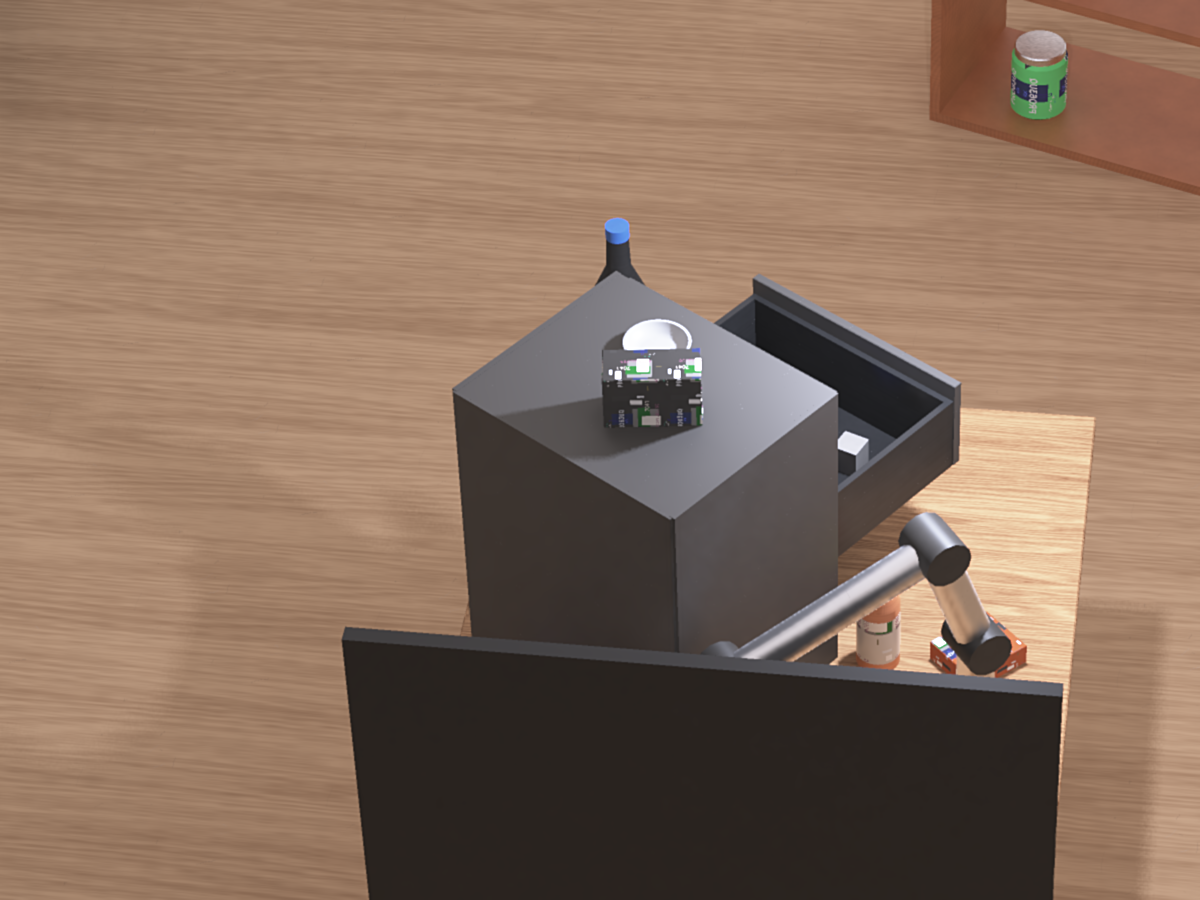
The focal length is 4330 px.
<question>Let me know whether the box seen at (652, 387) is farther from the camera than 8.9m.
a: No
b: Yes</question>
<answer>a</answer>
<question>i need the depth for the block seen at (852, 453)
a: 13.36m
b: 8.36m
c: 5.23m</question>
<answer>c</answer>
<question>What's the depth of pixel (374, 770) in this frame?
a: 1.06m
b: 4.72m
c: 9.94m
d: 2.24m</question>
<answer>b</answer>
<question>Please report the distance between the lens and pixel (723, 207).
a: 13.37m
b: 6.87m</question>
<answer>b</answer>
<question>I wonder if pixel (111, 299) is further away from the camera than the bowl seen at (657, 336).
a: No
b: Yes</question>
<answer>b</answer>
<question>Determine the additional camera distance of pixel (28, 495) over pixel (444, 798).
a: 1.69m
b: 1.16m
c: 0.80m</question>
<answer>a</answer>
